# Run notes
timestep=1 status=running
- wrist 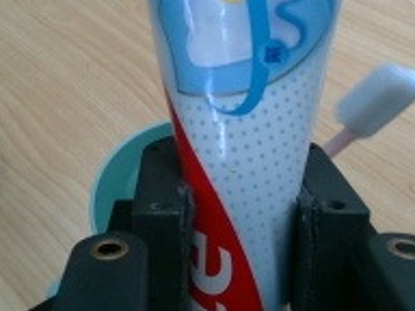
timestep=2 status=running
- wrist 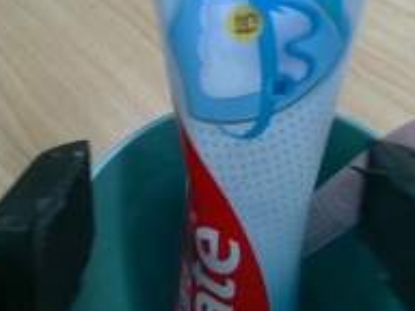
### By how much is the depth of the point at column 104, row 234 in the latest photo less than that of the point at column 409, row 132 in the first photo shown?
9.0 inches

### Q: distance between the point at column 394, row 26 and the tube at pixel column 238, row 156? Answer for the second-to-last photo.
~15.6 inches

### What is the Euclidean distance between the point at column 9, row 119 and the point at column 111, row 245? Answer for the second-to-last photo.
~13.4 inches

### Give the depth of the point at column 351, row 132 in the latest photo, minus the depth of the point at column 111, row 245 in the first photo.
1.4 inches

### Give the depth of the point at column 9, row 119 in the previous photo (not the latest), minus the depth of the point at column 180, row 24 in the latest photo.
11.4 inches

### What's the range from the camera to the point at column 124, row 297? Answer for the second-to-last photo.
~2.3 inches

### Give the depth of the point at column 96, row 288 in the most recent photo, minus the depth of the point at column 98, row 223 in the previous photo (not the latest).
-3.3 inches

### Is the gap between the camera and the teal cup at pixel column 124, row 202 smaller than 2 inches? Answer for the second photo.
no

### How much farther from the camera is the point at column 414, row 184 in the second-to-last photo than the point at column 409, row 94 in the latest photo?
2.9 inches

